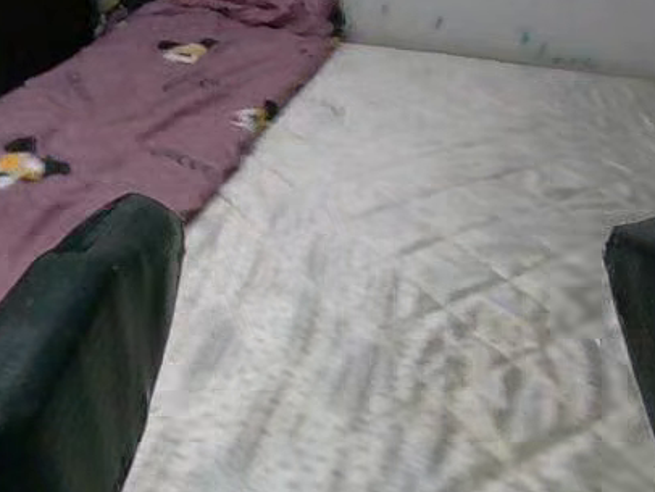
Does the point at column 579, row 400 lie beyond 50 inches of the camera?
no

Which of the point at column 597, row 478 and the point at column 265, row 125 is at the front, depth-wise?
the point at column 597, row 478

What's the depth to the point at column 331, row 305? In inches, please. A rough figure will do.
26 inches

